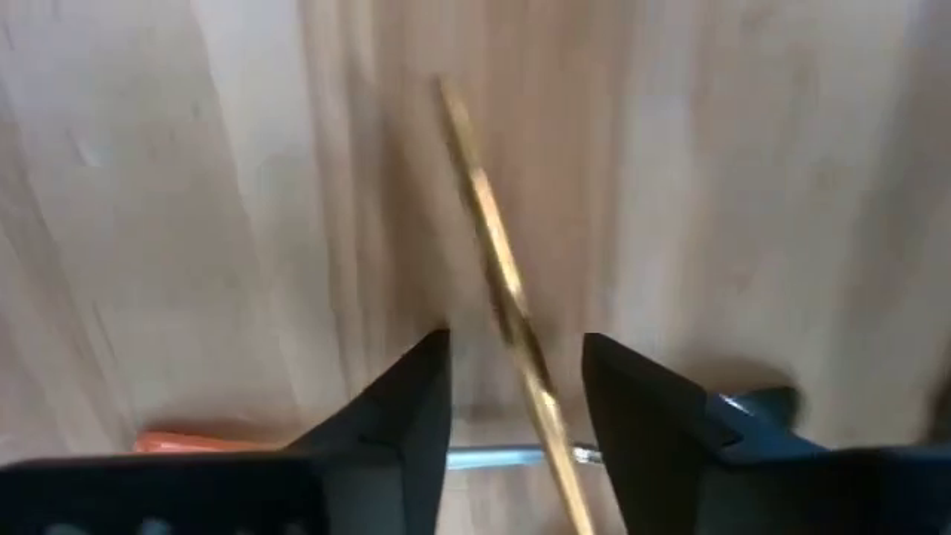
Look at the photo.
Distance from the end of the fingers to the gold spoon at (483, 208), please. Answer in millimeters. A rough figure will do. Say it as you would aloud.

thirty-four millimetres

